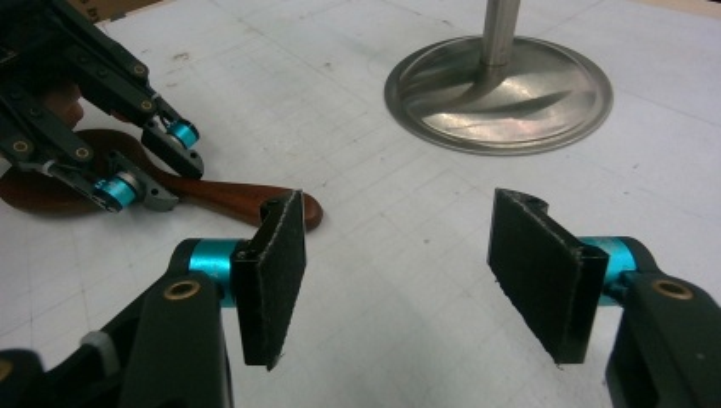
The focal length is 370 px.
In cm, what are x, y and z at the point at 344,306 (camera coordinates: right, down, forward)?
(-0.7, 4.5, 16.0)

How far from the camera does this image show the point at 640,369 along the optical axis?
6.3 centimetres

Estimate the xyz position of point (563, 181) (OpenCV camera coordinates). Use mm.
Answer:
(105, -12, 191)

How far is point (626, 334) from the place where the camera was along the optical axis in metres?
0.07

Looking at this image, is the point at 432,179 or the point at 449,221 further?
the point at 432,179

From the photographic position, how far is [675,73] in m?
0.24

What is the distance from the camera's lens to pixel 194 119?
0.28 meters

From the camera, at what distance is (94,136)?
0.830 feet

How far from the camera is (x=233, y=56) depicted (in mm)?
340

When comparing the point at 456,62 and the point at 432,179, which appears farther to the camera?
the point at 456,62

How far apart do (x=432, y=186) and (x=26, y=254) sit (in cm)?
23.0

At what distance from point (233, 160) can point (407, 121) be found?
0.11 m

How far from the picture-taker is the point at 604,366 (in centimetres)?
13.1

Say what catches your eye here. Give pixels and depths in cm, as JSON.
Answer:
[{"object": "spoon", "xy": [230, 194], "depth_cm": 19.9}]

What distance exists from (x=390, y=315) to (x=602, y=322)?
81mm

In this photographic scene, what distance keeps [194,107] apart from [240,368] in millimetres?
215

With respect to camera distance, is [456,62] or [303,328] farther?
[456,62]

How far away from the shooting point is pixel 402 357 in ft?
0.47
